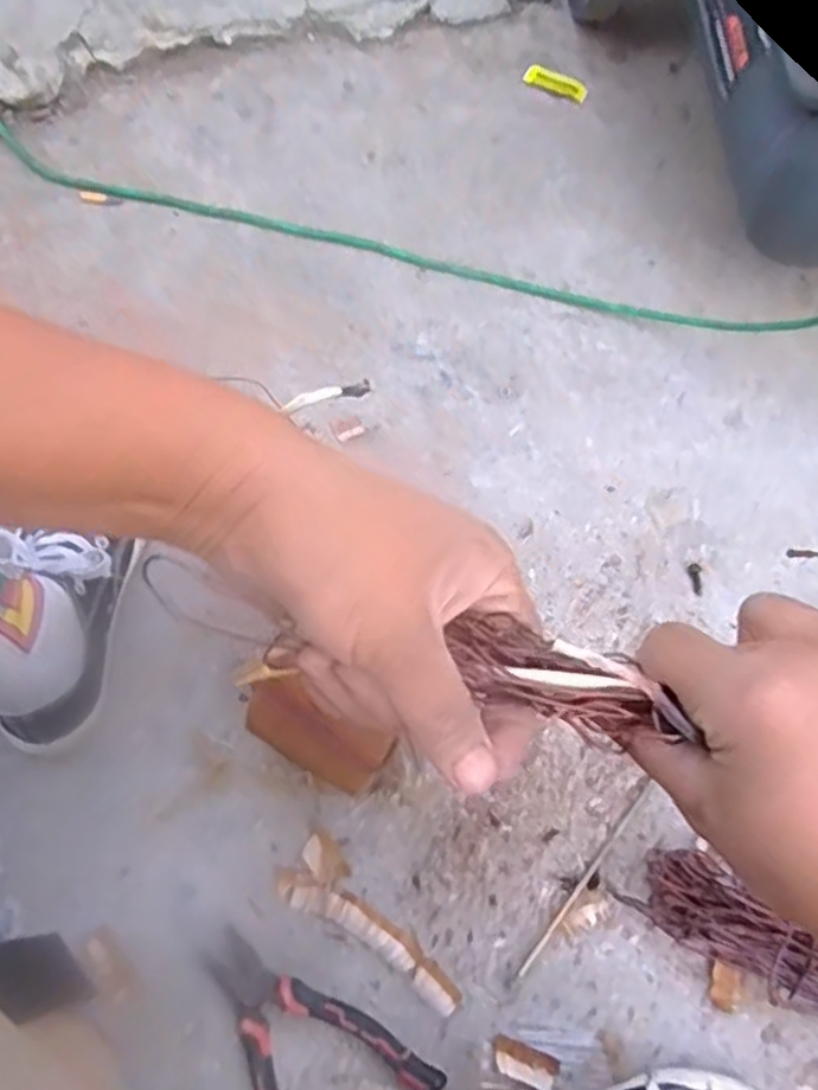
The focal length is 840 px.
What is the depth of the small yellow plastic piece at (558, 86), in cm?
90.1
